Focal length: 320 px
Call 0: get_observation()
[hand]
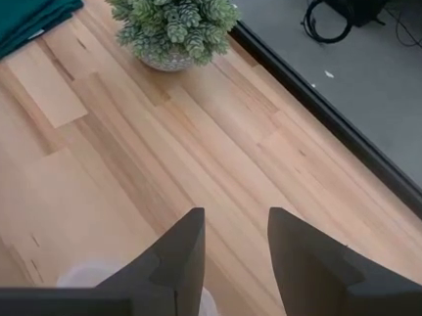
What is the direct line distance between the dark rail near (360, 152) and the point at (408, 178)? ~66 mm
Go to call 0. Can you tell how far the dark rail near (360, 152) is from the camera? ~428 mm
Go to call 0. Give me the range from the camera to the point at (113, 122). ~370 mm
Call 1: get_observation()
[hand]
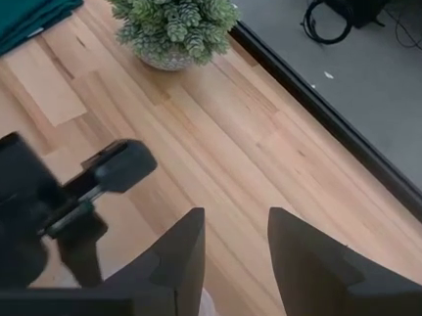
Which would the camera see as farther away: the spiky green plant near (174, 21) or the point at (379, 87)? The point at (379, 87)
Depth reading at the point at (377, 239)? ~376 mm
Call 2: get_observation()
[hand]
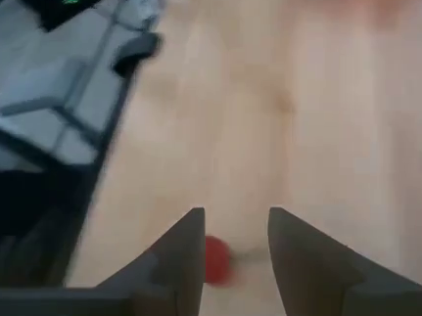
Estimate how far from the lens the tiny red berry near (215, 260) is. ~156 mm
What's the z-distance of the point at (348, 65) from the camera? ~182 mm
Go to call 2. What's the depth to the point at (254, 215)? ~167 mm
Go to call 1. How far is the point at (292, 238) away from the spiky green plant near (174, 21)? ~296 mm
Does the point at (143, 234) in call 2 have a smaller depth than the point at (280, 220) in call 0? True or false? False
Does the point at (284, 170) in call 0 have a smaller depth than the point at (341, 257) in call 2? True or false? False
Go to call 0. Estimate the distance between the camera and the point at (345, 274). ~62 mm
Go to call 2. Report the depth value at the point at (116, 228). ~219 mm
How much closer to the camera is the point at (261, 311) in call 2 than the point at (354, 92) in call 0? 1687 mm
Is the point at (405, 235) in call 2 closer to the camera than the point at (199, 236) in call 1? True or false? False
